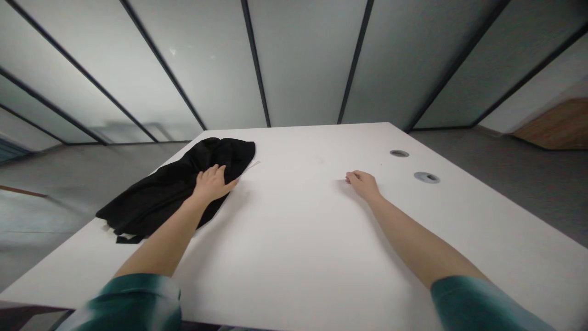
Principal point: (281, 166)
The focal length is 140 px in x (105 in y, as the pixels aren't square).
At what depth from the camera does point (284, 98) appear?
1.82m

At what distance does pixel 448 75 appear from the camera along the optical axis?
1530mm

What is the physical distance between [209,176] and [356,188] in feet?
1.40

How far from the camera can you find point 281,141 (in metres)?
0.80

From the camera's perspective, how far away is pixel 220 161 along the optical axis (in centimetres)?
56.9

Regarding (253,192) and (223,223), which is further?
(253,192)

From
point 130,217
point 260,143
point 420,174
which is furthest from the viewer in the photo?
point 260,143

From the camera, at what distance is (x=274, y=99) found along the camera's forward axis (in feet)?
6.00

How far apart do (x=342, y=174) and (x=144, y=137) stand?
141.64 inches

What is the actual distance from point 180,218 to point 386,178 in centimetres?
62.6

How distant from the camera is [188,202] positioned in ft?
1.10

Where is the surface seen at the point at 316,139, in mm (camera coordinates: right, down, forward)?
(196, -198, 794)

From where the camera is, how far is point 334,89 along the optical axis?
1.69 meters

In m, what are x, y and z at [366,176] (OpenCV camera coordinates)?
(0.252, 0.038, 0.421)

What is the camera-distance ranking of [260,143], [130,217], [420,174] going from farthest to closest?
[260,143]
[420,174]
[130,217]

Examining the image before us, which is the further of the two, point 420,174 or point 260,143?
point 260,143

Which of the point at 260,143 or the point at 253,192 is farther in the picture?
the point at 260,143

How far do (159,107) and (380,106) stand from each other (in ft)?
9.91

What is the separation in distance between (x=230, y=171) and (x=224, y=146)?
182 mm

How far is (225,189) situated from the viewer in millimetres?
393

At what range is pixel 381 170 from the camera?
0.54 metres

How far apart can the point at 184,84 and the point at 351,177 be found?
233.7 cm

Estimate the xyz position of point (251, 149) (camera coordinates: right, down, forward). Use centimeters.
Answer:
(-14.8, -11.2, 71.0)
